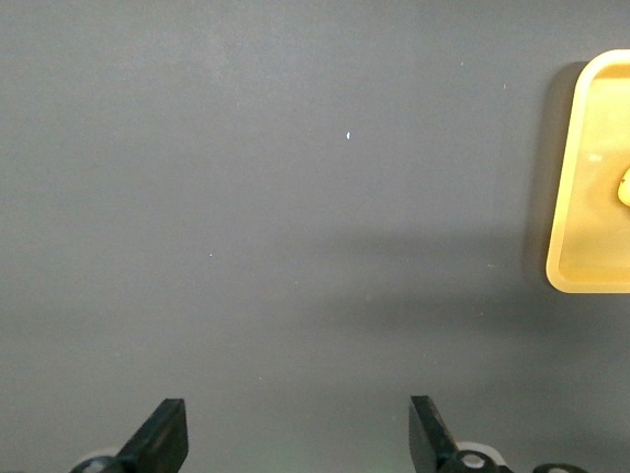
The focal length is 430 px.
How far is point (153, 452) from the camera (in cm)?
12.3
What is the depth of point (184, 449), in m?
0.152
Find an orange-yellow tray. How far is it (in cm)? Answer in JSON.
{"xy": [606, 249], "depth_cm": 51.2}
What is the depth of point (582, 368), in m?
0.565
